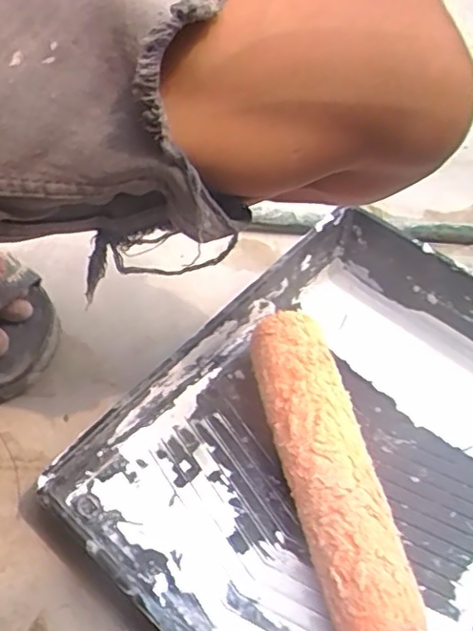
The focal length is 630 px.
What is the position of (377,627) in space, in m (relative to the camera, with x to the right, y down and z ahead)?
(0.077, 0.172, 0.349)

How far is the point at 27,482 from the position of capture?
44.5 centimetres

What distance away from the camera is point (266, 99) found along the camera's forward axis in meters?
0.272

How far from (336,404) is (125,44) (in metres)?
0.274

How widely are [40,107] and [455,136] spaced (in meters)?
0.186

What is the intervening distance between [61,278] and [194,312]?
0.126m

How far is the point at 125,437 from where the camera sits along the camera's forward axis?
0.449 meters

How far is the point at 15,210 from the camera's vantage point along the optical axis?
0.956 ft

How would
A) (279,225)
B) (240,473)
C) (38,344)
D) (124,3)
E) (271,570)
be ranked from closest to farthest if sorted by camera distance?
(124,3), (271,570), (240,473), (38,344), (279,225)

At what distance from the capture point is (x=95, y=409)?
48.5 centimetres

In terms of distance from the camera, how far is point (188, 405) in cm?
47.6

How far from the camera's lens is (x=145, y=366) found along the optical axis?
527 mm

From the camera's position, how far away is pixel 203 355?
483mm

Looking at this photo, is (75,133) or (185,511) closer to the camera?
(75,133)

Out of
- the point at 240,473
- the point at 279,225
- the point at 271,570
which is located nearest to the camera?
the point at 271,570

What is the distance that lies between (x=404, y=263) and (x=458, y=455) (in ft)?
0.558

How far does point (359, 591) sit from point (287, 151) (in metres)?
0.248

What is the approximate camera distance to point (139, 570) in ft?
1.306

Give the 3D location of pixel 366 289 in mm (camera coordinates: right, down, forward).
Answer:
(123, -25, 600)

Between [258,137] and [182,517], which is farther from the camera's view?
[182,517]

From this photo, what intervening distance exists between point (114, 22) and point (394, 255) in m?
0.366

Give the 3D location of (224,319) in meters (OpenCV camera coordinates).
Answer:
(-0.009, 0.003, 0.481)

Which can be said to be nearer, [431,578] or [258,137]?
[258,137]
